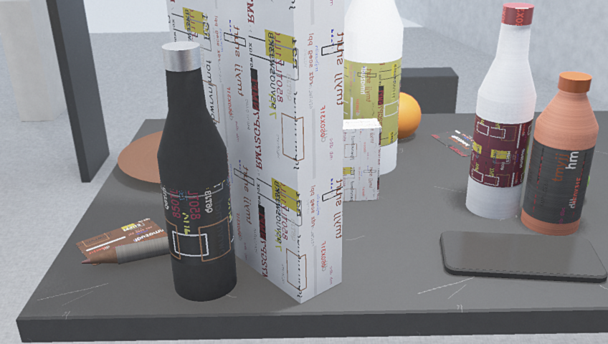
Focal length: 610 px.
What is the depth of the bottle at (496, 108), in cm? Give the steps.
True span ≈ 5.8 cm
Opposite edges: (476, 106), (533, 114)
Span in pixels = √((533 − 476)² + (114 − 106)²) = 58 px
Distance = focal length × true span ÷ span in pixels = 610 × 5.8 ÷ 58 = 61.0 cm
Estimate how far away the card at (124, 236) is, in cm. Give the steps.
True span ≈ 8.6 cm
Opposite edges: (79, 249), (159, 227)
Span in pixels = √((159 − 79)² + (249 − 227)²) = 83 px
Distance = focal length × true span ÷ span in pixels = 610 × 8.6 ÷ 83 = 63.2 cm
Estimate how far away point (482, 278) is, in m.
0.588
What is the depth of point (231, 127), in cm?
56.0
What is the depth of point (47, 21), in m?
3.194
